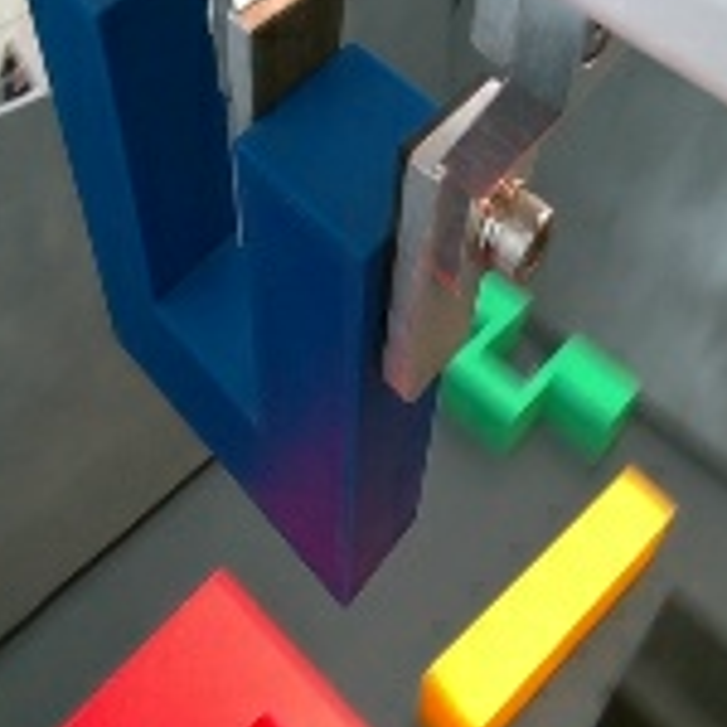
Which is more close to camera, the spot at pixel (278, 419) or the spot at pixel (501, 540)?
the spot at pixel (278, 419)
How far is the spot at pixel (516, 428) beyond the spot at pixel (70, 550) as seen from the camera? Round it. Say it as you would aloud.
twelve centimetres
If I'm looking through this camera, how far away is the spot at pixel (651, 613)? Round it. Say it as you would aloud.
fifty-one centimetres
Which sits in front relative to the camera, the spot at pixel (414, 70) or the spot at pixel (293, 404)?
the spot at pixel (293, 404)
